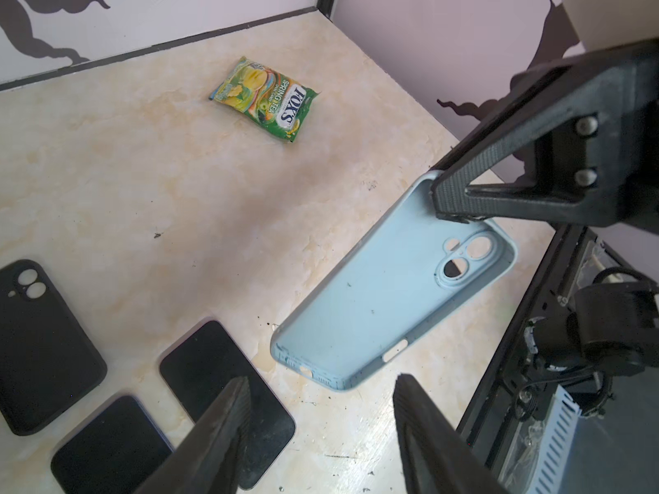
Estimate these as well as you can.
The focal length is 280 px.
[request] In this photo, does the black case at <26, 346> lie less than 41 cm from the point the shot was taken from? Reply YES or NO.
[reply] YES
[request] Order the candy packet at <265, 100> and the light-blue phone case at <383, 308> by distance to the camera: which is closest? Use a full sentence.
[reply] Of the candy packet at <265, 100> and the light-blue phone case at <383, 308>, the shallower in depth is the light-blue phone case.
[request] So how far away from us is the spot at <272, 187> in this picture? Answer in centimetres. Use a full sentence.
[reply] From the viewpoint of this photo, the spot at <272, 187> is 41.1 cm away.
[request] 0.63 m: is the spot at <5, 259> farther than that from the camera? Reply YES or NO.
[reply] NO
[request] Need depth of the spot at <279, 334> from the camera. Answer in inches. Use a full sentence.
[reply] The distance from the camera to the spot at <279, 334> is 7.3 in.
